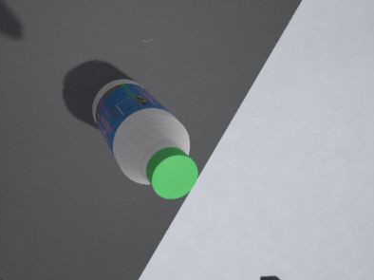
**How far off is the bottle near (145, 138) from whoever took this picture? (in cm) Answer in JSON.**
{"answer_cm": 27.8}

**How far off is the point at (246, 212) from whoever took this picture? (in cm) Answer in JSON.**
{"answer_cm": 165.6}

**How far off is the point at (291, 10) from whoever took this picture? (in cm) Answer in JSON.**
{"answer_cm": 41.1}

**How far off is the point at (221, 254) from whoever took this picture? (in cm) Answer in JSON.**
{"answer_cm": 169.2}

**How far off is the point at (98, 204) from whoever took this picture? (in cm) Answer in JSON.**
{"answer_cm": 41.0}

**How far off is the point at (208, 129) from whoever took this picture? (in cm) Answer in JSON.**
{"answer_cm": 42.5}

